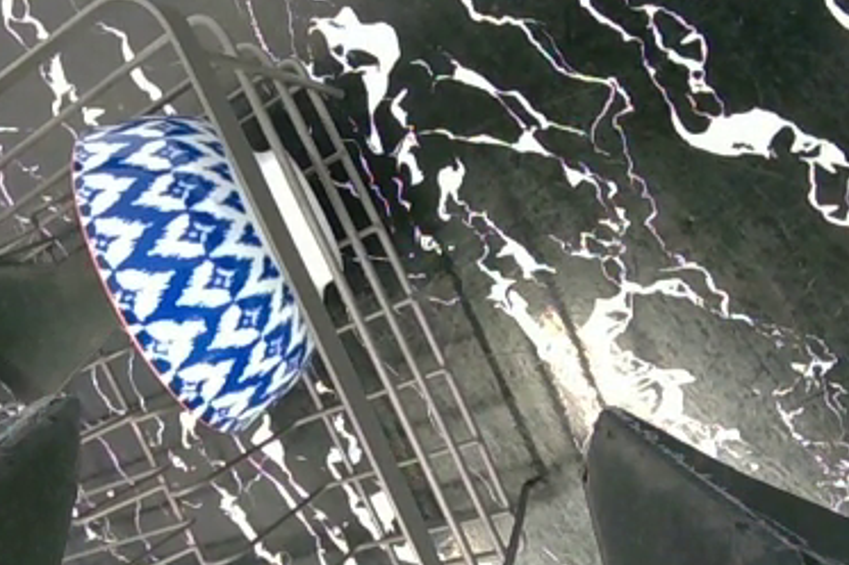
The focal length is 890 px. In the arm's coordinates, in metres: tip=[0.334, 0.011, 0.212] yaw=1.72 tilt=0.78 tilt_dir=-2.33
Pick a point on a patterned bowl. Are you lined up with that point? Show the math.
Patterned bowl: at (205, 304)
Spot straight below the gripper: (628, 226)
Offset right in the picture ~ -0.092 m
Offset up in the picture ~ -0.011 m
Picture right, in the arm's axes = (cos(yaw), sin(yaw)) = (cos(1.72), sin(1.72)) = (-0.149, 0.989)
Picture up, in the arm's axes = (-sin(yaw), cos(yaw)) = (-0.989, -0.149)
Move = offset right * picture right + offset up * picture up = -0.092 * (-0.149, 0.989) + (-0.011) * (-0.989, -0.149) = (0.025, -0.089) m
Target = tip + move = (0.334, 0.011) + (0.025, -0.089) = (0.359, -0.078) m
Length of the move = sqrt(0.025**2 + (-0.089)**2) = 0.092 m
Lined up (within 0.02 m)? 0.092 >= 0.02, so no
